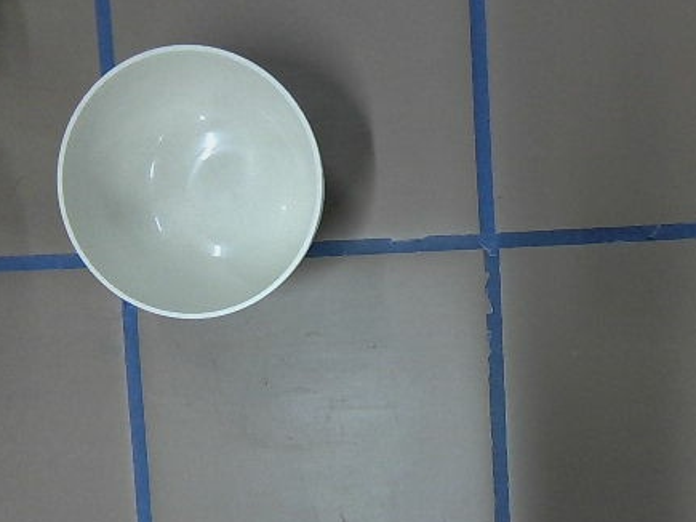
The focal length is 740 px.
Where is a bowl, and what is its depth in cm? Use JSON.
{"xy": [189, 172], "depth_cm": 47.3}
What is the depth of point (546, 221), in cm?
46.8
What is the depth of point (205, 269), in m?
0.470
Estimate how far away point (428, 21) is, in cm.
46.1
